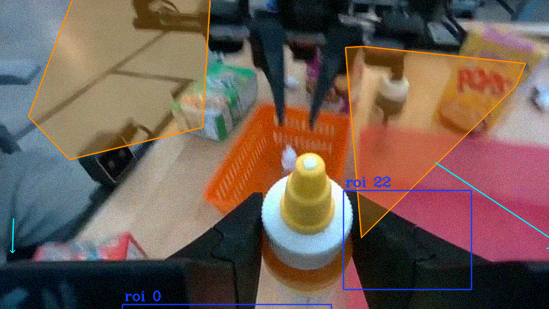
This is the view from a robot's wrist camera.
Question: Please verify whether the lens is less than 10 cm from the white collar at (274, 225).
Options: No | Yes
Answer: Yes

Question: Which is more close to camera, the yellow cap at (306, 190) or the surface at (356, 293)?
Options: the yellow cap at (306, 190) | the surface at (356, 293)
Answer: the yellow cap at (306, 190)

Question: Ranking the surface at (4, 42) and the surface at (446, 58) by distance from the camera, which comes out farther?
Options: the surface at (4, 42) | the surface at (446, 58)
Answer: the surface at (4, 42)

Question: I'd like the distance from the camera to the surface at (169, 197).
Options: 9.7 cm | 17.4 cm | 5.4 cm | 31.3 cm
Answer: 31.3 cm

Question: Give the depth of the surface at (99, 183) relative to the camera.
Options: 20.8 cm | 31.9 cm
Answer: 31.9 cm

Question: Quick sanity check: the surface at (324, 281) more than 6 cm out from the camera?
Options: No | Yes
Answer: Yes

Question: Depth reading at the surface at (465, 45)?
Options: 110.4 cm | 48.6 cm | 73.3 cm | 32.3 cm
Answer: 32.3 cm

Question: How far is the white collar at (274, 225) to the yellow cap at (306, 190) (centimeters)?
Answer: 1.8 cm

